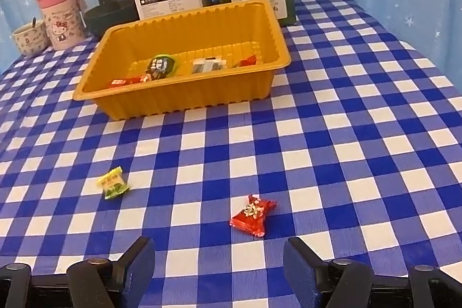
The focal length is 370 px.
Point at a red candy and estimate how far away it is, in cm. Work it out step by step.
Location: (251, 216)
Opposite edges: (245, 231), (259, 197)
Size in the image = √((259 - 245)² + (231 - 197)²) = 37 px
True size ≈ 3.2 cm
Distance = focal length × true size / size in the image = 370 × 3.2 / 37 = 32.0 cm
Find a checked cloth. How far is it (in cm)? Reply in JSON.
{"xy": [378, 164], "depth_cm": 34.8}
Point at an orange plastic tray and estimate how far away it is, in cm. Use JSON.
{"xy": [232, 32], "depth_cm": 58.1}
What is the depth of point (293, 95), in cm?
46.6
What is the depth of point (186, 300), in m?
0.28
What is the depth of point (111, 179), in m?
0.39
